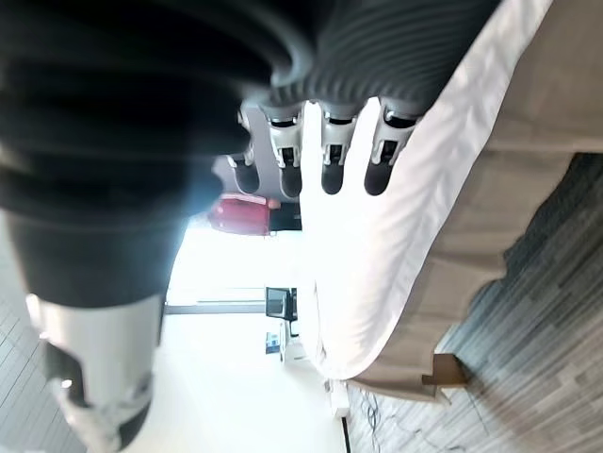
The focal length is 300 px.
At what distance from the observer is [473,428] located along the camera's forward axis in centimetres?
107.8

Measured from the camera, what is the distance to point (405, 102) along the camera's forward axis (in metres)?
0.099

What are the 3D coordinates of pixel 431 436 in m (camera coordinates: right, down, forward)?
(0.630, 0.859, 1.329)

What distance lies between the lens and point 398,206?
0.527 meters

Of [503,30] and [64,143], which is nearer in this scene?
[64,143]

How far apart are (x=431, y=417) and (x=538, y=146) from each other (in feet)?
4.232

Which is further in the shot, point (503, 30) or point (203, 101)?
point (503, 30)

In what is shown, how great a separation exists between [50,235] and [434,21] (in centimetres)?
9.8

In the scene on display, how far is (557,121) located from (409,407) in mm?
1494

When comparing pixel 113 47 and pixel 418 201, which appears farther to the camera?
pixel 418 201

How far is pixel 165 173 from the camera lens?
0.063 meters

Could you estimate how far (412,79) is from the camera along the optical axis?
3.49 inches

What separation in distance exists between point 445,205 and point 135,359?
53.2 cm

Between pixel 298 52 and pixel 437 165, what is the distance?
1.502 ft

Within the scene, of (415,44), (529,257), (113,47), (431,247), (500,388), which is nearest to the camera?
(113,47)

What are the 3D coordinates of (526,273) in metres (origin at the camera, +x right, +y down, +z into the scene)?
(0.691, 0.094, 0.881)

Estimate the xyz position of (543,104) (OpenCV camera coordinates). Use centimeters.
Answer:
(37.1, -19.9, 44.0)

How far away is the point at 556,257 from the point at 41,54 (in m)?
1.053

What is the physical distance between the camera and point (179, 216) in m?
0.069

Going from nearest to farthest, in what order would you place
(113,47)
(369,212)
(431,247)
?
(113,47) → (369,212) → (431,247)

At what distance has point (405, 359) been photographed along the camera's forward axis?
88.6 cm

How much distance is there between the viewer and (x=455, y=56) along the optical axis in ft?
0.271

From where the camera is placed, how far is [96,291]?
0.068m
